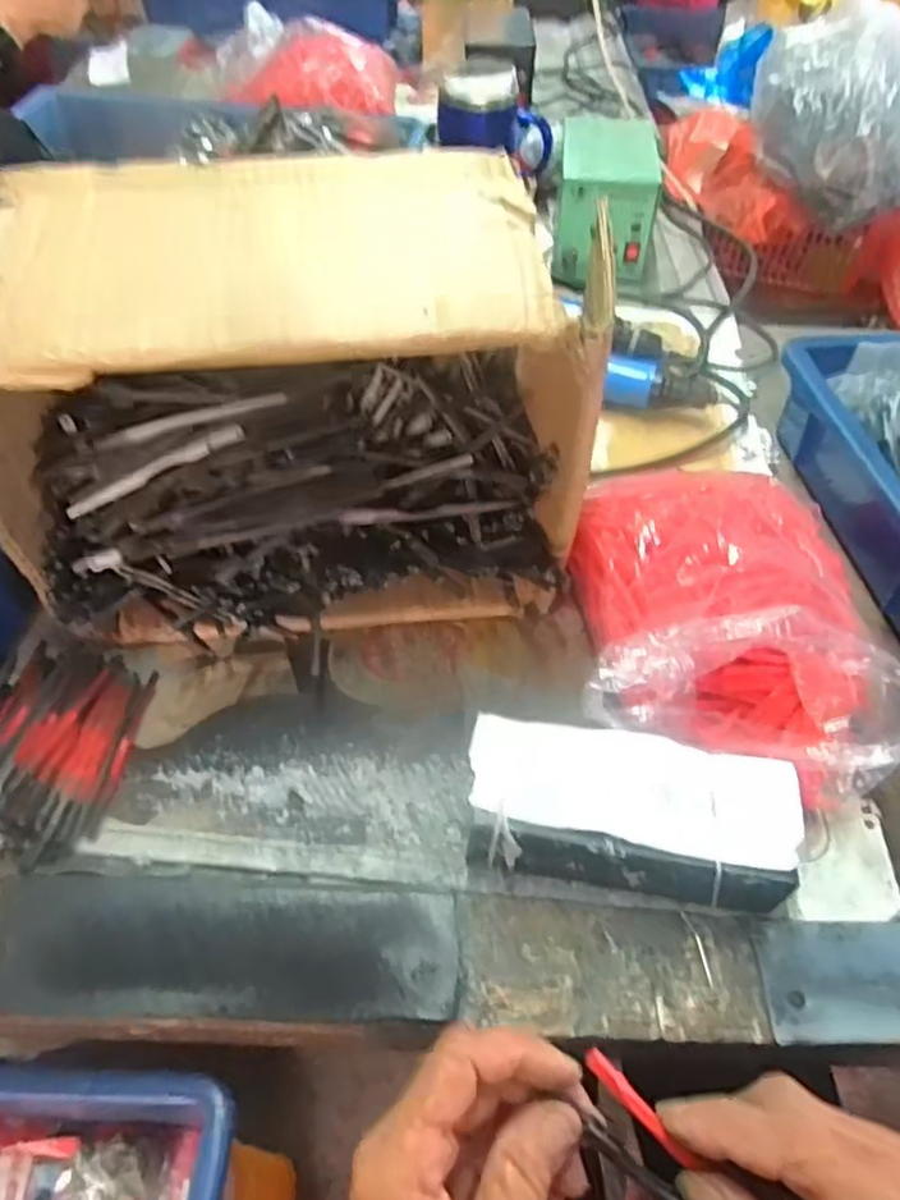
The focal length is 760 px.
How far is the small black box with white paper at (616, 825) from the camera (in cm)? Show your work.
Endpoints: (470, 784), (801, 846)
Actual size ~ 16.8 cm
Apparent size = sqrt((801 - 470)**2 + (846 - 784)**2) = 337 px
Depth = focal length * actual size / apparent size = 760 * 16.8 / 337 = 37.9 cm
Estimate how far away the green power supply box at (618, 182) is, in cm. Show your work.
Endpoints: (597, 115), (581, 289)
Actual size ~ 17.3 cm
Apparent size = sqrt((597 - 581)**2 + (289 - 115)**2) = 175 px
Depth = focal length * actual size / apparent size = 760 * 17.3 / 175 = 75.1 cm
